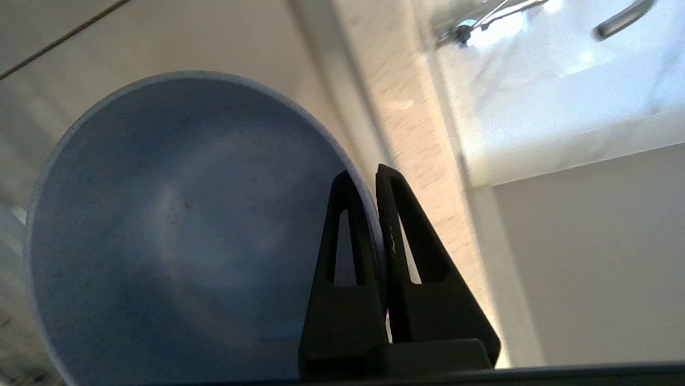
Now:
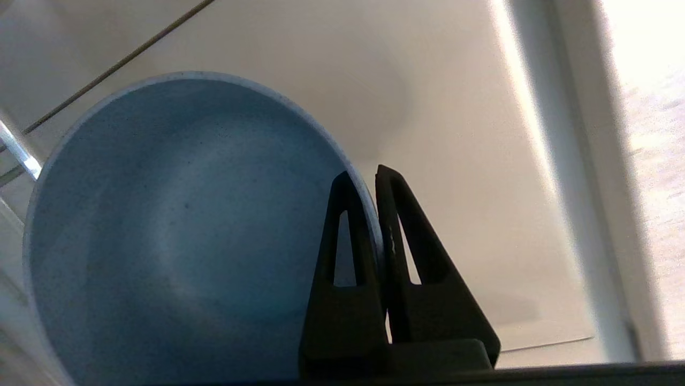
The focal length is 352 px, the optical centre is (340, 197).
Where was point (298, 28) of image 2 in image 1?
[169, 52]
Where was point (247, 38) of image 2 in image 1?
[132, 56]
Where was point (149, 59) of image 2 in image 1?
[58, 64]
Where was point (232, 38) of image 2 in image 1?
[121, 55]
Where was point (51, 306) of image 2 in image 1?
on the gripper
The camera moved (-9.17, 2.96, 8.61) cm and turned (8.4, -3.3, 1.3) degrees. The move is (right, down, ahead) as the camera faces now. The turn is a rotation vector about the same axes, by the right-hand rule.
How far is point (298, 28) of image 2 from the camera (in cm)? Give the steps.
Same point in image 1: (169, 52)
Lens distortion: small
Corrected for the turn = (169, 52) rotated by (-8.4, 3.3, -1.3) degrees = (198, 115)
Disparity in x = 198 − 298 = -100 px
Pixels from centre = 198 − 340 = -142 px
Depth = (focal length × move right − pixels from centre × move ahead) / disparity = (352 × (-9.17) − (-142) × 8.61) / (-100) = (-3227.84 − (-1222.62)) / (-100) = -2005.22 / (-100) = 20.1 cm
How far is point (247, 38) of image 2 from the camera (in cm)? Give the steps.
Same point in image 1: (132, 56)
Lens distortion: small
Corrected for the turn = (132, 56) rotated by (-8.4, 3.3, -1.3) degrees = (164, 120)
Disparity in x = 164 − 247 = -83 px
Pixels from centre = 164 − 340 = -176 px
Depth = (focal length × move right − pixels from centre × move ahead) / disparity = (352 × (-9.17) − (-176) × 8.61) / (-83) = (-3227.84 − (-1515.36)) / (-83) = -1712.48 / (-83) = 20.6 cm
